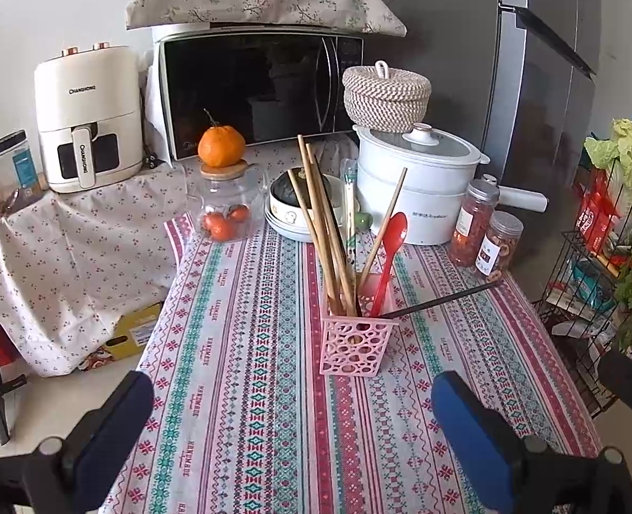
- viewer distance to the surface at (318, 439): 30 centimetres.
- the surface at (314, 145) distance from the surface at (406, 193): 34 centimetres.
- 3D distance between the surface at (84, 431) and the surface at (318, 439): 28 centimetres.
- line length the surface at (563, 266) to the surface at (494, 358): 40 centimetres.
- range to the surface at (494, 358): 39 centimetres.
